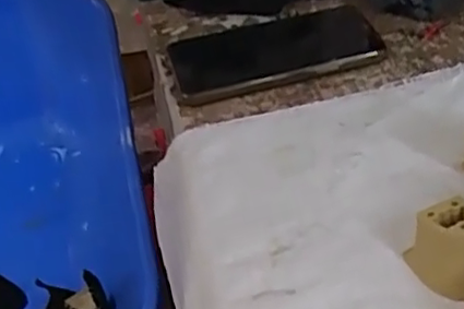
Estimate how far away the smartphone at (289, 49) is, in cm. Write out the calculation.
Edges: (174, 77), (375, 30)
Real size across the view ~ 16.6 cm
Size in pixels = sqrt((375 - 174)**2 + (77 - 30)**2) = 206 px
Focal length ~ 680 px
Distance from the camera = focal length * real size / size in pixels = 680 * 16.6 / 206 = 54.8 cm
